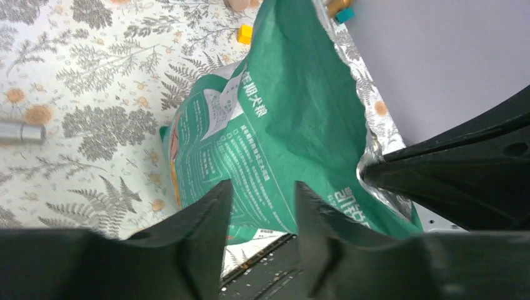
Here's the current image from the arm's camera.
Q: if the hand moves 40 centimetres straight ahead, does it still fall short of the silver metal cylinder
A: Yes
B: No
A: B
Q: Q: lateral offset of the silver metal cylinder from the end effector's fingertips.
A: left 32.5 centimetres
B: right 32.5 centimetres
A: A
